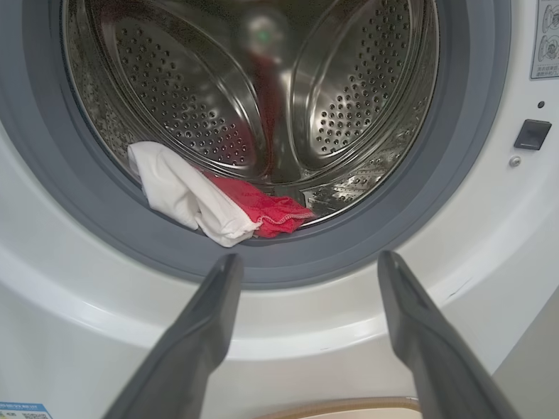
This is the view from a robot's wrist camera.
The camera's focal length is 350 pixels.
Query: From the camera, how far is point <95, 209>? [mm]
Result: approximately 273 mm
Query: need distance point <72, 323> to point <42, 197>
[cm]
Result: approximately 12.1 cm
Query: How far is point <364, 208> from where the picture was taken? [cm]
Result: approximately 32.4 cm
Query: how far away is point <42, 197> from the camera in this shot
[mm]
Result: approximately 260 mm
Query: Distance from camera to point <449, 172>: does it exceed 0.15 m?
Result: yes
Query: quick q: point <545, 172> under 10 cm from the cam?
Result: no
